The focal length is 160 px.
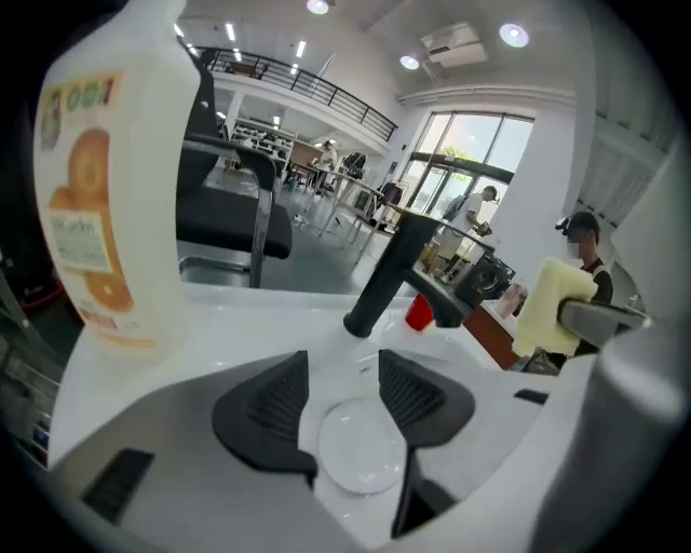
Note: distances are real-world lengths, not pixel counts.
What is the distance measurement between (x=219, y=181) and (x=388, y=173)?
16.821ft

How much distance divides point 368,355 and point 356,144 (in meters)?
7.020

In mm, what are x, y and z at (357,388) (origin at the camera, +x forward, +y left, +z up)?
(230, -24, -184)

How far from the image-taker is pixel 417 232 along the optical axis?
162 mm

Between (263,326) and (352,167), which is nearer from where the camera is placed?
(263,326)

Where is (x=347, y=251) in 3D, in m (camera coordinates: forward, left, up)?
(1.934, -0.049, 0.272)

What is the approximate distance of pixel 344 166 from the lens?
1.927 metres

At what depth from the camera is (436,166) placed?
395.5 centimetres

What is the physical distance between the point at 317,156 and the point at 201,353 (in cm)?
709.2

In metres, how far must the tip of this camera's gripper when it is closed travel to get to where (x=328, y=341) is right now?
0.111

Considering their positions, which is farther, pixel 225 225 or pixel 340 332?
pixel 225 225

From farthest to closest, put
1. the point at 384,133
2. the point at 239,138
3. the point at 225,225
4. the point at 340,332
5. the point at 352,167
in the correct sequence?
the point at 384,133 → the point at 239,138 → the point at 352,167 → the point at 225,225 → the point at 340,332

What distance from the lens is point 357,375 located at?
0.722 feet

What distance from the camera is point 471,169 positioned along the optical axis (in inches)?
122.77

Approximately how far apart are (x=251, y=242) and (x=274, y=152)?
18.327 ft

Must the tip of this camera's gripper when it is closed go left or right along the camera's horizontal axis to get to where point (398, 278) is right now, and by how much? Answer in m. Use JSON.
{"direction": "right", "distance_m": 0.057}

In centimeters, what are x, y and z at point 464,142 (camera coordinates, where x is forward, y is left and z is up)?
(313.1, -337.0, 365.4)

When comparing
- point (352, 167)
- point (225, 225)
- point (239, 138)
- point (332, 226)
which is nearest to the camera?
point (225, 225)

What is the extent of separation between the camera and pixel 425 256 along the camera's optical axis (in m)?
3.255

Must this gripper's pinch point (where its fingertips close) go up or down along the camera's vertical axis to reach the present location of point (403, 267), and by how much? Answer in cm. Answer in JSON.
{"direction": "up", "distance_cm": 6.1}

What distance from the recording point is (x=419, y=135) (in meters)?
4.176

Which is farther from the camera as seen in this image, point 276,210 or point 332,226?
point 332,226

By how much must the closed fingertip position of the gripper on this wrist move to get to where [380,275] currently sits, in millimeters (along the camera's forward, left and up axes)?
(84, -37, 51)

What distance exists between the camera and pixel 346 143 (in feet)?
17.468

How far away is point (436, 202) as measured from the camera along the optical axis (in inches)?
159.90

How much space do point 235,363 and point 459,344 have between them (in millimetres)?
440

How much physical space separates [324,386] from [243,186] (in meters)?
3.847
